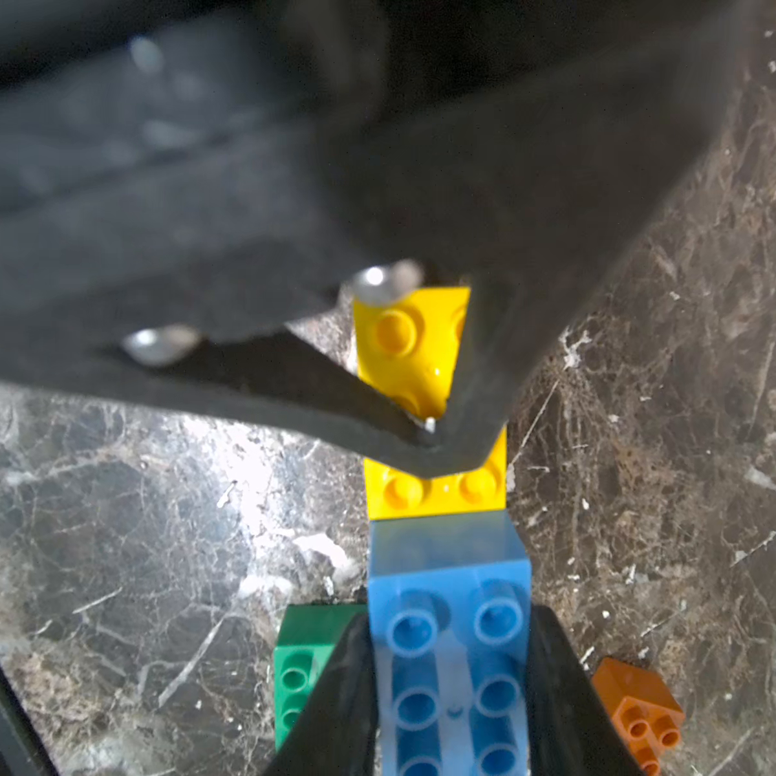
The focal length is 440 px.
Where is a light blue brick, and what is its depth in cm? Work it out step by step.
Position in the image: (450, 567)
Edge pixels: (374, 643), (527, 643)
Span in pixels = 527 − 374 = 153 px
Actual span ≈ 3.0 cm
Depth = focal length × actual span / span in pixels = 440 × 3.0 / 153 = 8.6 cm
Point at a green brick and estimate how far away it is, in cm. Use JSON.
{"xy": [312, 623], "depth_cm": 15.8}
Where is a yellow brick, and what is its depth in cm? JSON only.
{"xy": [407, 335], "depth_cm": 8.9}
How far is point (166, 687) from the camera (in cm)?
16.6
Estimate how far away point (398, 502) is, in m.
0.097
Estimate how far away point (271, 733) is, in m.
0.178
